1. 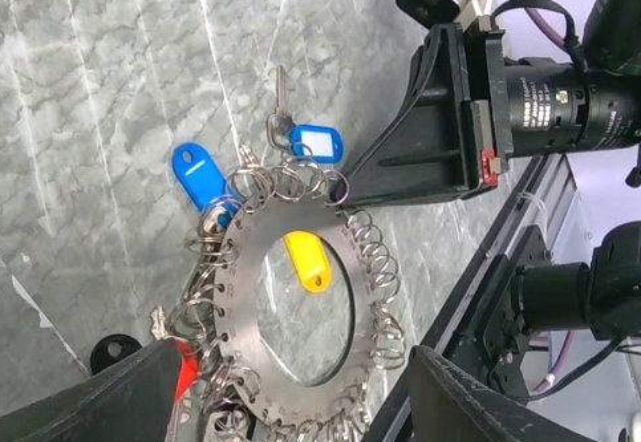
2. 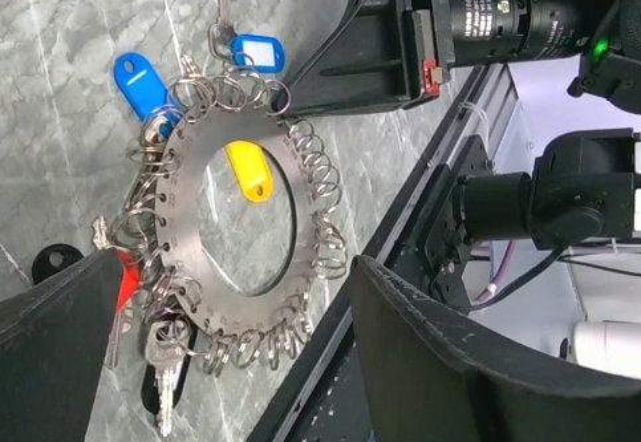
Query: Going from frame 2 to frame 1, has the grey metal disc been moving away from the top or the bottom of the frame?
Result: the top
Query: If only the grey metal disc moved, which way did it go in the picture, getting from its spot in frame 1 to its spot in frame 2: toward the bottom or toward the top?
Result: toward the top
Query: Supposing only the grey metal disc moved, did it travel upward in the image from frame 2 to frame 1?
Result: no
